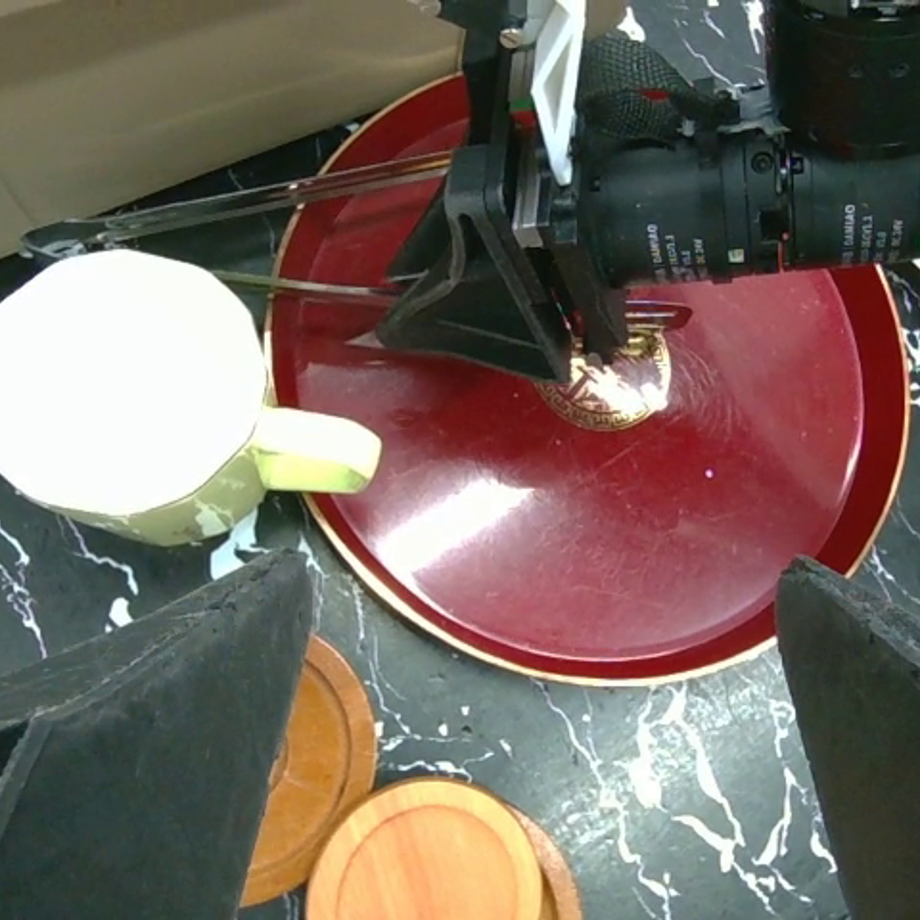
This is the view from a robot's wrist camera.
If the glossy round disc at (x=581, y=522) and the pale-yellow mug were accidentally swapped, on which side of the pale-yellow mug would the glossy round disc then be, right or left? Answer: left
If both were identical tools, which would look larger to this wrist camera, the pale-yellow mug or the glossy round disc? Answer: the pale-yellow mug
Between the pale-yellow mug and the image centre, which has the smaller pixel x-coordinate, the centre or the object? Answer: the object
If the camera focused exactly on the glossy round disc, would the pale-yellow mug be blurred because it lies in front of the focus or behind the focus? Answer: in front of the focus
